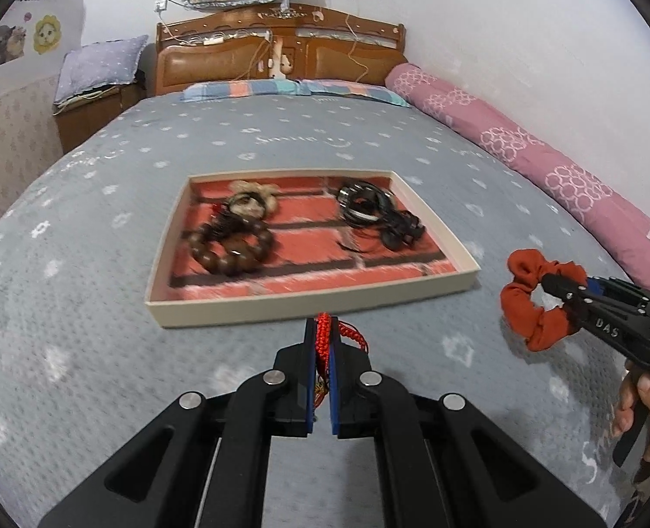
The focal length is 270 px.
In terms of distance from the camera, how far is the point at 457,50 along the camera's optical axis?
102.9cm

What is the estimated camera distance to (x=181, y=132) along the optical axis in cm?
62.1

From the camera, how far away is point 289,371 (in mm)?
76

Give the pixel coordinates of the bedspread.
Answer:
(82, 353)

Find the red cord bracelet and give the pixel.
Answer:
(322, 339)

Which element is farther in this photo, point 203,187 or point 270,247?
point 203,187

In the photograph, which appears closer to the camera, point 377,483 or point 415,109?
point 377,483

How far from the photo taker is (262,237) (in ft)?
0.920

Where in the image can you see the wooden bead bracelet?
(230, 248)

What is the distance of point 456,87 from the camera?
1.128 meters

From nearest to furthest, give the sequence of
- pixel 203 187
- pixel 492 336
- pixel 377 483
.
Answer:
pixel 377 483 < pixel 492 336 < pixel 203 187

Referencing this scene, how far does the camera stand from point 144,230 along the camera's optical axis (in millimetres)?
293

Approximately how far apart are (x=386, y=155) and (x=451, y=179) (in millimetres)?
160

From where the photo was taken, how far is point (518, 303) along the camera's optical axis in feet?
0.621

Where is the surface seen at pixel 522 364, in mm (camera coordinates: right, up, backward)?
(205, -105, -210)

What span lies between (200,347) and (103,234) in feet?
0.800

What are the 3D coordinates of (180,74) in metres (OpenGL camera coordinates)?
(-0.915, 1.196, -1.203)

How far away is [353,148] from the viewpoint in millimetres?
592

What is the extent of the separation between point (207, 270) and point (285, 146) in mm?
400

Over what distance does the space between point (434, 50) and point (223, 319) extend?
74.69 inches

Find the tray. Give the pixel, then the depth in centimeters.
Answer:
[313, 302], 22.0 centimeters
